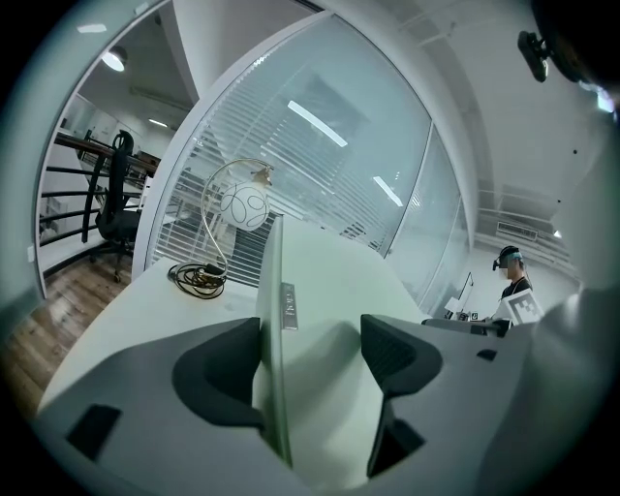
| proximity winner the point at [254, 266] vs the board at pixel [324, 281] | The board at pixel [324, 281]. |
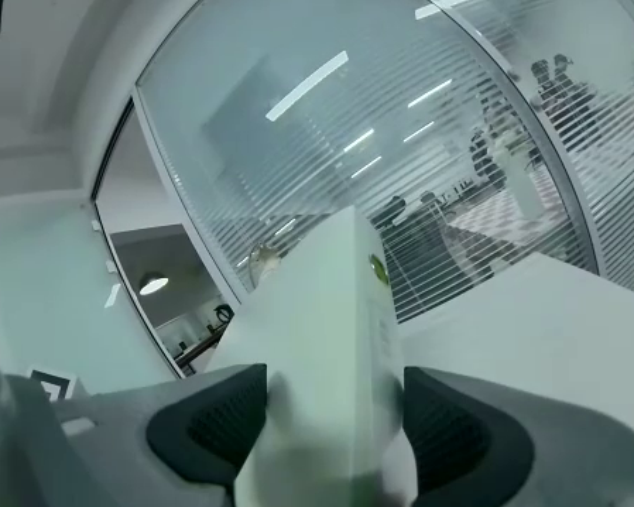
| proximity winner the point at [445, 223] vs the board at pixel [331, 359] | The board at pixel [331, 359]. |
